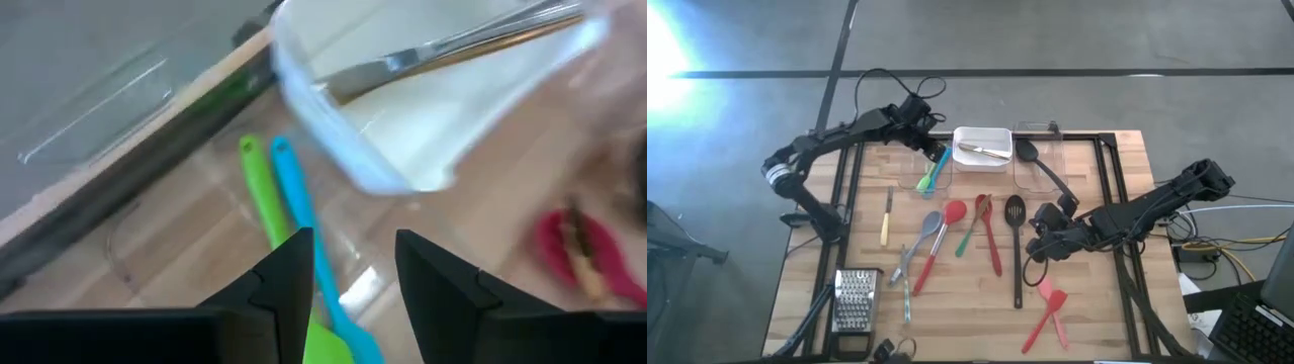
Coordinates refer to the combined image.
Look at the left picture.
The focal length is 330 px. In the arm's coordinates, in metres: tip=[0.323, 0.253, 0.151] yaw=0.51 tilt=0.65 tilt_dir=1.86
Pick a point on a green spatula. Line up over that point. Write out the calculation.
Green spatula: pixel (260, 187)
Going straight down, the gripper lands at: (312, 262)
Error right in the image ≈ -0.038 m
Error up in the image ≈ 0.050 m
Image right, in the arm's axes = (cos(yaw), sin(yaw)) = (cos(0.51), sin(0.51)) = (0.873, 0.488)
Image up, in the arm's axes = (-sin(yaw), cos(yaw)) = (-0.488, 0.873)
Move = error right × image right + error up × image up = -0.038 × (0.873, 0.488) + 0.050 × (-0.488, 0.873) = (-0.058, 0.025) m
Target = tip + move = (0.323, 0.253) + (-0.058, 0.025) = (0.265, 0.278) m
Length of the move = √((-0.058)² + 0.025²) = 0.063 m
Lined up already (within 0.02 m)? 0.063 ≥ 0.02, so no
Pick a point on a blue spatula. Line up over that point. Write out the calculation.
Blue spatula: pixel (295, 193)
Going straight down, the gripper lands at: (312, 262)
Error right in the image ≈ -0.014 m
Error up in the image ≈ 0.047 m
Image right, in the arm's axes = (cos(yaw), sin(yaw)) = (cos(0.51), sin(0.51)) = (0.873, 0.488)
Image up, in the arm's axes = (-sin(yaw), cos(yaw)) = (-0.488, 0.873)
Move = error right × image right + error up × image up = -0.014 × (0.873, 0.488) + 0.047 × (-0.488, 0.873) = (-0.035, 0.034) m
Target = tip + move = (0.323, 0.253) + (-0.035, 0.034) = (0.288, 0.287) m
Length of the move = √((-0.035)² + 0.034²) = 0.049 m
Lined up already (within 0.02 m)? 0.049 ≥ 0.02, so no
